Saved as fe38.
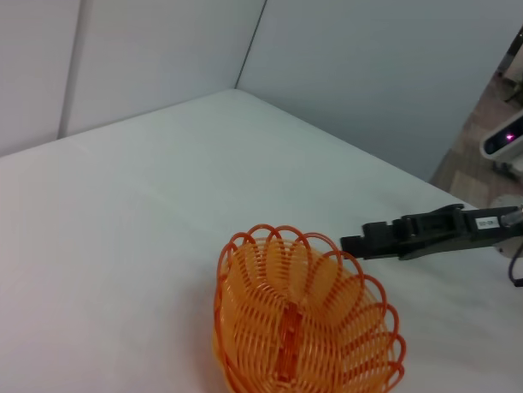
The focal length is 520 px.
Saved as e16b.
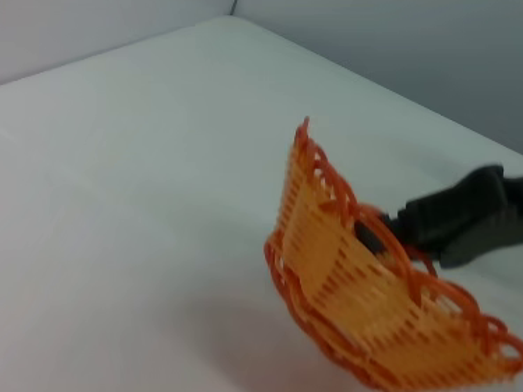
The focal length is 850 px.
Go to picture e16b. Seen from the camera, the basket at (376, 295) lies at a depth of three hundred forty-three millimetres.
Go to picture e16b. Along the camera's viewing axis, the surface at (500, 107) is eight hundred sixteen millimetres out.
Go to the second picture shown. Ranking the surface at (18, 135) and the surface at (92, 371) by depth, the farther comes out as the surface at (18, 135).
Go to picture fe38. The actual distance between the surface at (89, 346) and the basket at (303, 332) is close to one hundred fifty millimetres.
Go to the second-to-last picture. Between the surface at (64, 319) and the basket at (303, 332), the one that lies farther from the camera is the basket at (303, 332).
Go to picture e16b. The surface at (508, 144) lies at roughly eight hundred twenty-six millimetres from the camera.
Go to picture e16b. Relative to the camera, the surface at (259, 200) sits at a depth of five hundred thirty-three millimetres.
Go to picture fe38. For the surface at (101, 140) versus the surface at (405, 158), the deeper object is the surface at (405, 158).
